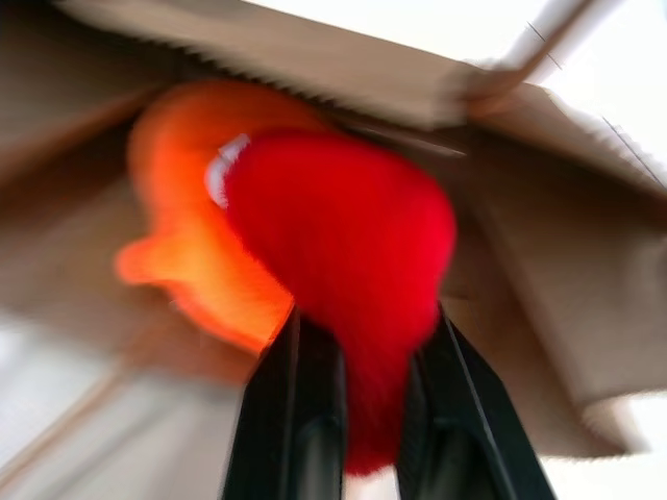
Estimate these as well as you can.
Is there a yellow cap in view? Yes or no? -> No
